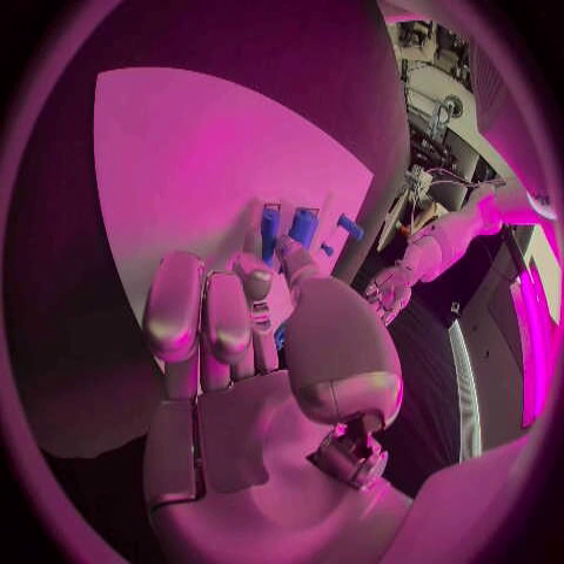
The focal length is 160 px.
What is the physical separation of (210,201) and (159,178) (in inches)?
1.55

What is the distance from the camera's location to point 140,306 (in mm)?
98

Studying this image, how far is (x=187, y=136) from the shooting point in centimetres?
6.9

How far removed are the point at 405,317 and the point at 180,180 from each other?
2393 mm

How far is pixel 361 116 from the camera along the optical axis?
0.500 feet

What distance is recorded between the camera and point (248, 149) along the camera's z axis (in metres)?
0.099

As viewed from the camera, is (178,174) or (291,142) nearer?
(178,174)

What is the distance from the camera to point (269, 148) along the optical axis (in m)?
0.109

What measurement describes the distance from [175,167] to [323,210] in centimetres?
18.3

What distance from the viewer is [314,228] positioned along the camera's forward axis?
0.507 ft

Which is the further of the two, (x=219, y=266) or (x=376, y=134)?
(x=376, y=134)

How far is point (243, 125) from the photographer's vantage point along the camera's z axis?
87 mm

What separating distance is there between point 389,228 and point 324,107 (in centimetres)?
177.1

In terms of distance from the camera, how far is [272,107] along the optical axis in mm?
90

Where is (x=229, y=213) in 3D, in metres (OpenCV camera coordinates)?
(-0.038, -0.044, 0.119)

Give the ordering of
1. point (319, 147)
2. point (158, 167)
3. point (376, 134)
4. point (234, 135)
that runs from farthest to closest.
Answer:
point (376, 134) > point (319, 147) > point (234, 135) > point (158, 167)

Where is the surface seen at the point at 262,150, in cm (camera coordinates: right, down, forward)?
(-1.2, -8.1, 10.7)

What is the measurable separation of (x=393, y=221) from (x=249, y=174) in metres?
1.833

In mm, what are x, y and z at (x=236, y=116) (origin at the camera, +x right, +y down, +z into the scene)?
(-27, -87, 80)

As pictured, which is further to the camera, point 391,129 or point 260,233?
point 391,129

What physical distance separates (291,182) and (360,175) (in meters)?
0.171

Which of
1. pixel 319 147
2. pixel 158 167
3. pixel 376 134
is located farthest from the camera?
pixel 376 134

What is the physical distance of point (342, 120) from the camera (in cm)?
13.8
